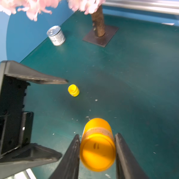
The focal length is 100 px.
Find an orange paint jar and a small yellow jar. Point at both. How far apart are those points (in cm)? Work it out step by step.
Orange paint jar: at (97, 152), depth ≈ 8.3 cm
Small yellow jar: at (73, 90), depth ≈ 36.2 cm
Offset across the image ≈ 8.6 cm
Depth offset = 36.2 − 8.3 = 27.9 cm
Straight-line distance = √(offset across the image² + depth offset²) = √(8.6² + 27.9²) = 29.2 cm
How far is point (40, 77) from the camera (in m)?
0.143
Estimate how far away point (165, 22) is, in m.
0.473
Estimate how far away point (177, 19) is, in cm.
43.9
